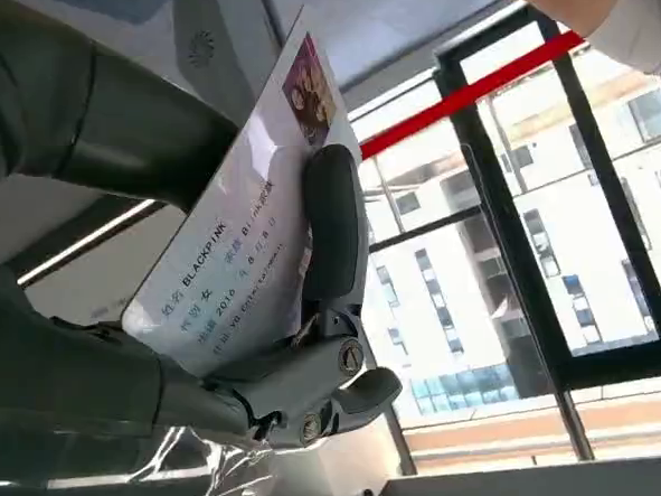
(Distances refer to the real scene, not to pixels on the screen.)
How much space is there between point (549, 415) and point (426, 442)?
1021mm

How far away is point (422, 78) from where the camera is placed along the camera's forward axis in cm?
331.3

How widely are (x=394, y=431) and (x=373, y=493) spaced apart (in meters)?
0.708

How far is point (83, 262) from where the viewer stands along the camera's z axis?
404.0 centimetres

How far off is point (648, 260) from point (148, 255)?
11.005 feet

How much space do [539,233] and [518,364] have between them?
3.306 feet

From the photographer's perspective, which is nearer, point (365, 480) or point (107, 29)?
point (107, 29)

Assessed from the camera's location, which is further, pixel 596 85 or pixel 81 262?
pixel 81 262

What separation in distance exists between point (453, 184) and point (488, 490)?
206.9 centimetres

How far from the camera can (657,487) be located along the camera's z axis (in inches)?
104.15

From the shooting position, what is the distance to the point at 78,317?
418.0cm

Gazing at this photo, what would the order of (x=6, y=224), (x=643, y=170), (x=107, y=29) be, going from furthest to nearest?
1. (x=6, y=224)
2. (x=643, y=170)
3. (x=107, y=29)

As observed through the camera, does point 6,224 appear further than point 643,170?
Yes

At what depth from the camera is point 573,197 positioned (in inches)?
122.33

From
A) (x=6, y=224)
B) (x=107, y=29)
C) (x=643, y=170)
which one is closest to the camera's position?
(x=107, y=29)

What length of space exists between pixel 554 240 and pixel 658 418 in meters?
1.355

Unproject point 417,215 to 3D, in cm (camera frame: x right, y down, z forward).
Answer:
(66.2, -24.7, 373.7)

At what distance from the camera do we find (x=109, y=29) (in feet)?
6.015

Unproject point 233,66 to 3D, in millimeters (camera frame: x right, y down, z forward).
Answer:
(-249, -462, 1230)

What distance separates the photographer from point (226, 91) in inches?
49.29

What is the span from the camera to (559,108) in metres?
3.083

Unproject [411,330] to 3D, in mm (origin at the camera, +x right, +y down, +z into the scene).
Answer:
(647, 671, 3934)

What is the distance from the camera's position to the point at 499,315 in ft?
11.737
